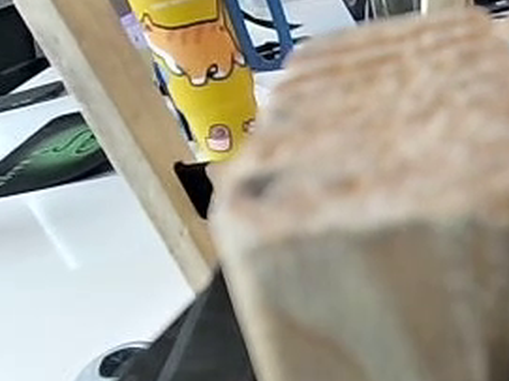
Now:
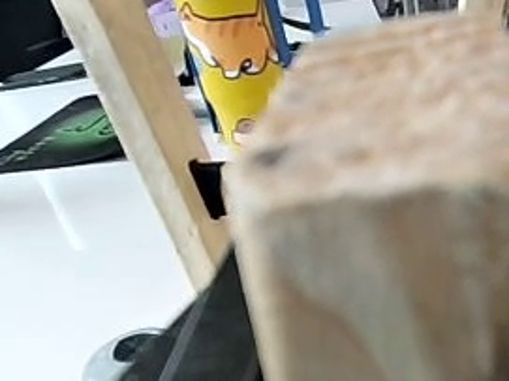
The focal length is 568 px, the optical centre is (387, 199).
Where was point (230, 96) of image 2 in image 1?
[199, 103]
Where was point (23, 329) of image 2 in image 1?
[10, 354]
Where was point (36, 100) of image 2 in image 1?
[13, 123]
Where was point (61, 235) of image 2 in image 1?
[43, 257]
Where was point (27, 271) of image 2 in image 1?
[11, 296]
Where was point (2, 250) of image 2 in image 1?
out of view
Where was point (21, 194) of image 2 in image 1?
[2, 220]
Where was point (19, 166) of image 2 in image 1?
out of view
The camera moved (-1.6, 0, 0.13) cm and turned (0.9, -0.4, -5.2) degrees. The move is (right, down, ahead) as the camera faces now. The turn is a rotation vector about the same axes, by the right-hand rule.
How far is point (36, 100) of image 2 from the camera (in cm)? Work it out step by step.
Match in image 1: (13, 123)
Lens distortion: small
With the camera's turn undone = (13, 123) rotated by (-0.9, 0.4, 5.2) degrees = (28, 99)
Parallax in x = 28 - 36 = -8 px, too small to triangulate
Depth by eye ≈ 96.7 cm
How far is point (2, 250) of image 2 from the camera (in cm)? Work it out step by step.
Match in image 1: out of view, so can't triangulate
Depth by eye ≈ 52.5 cm
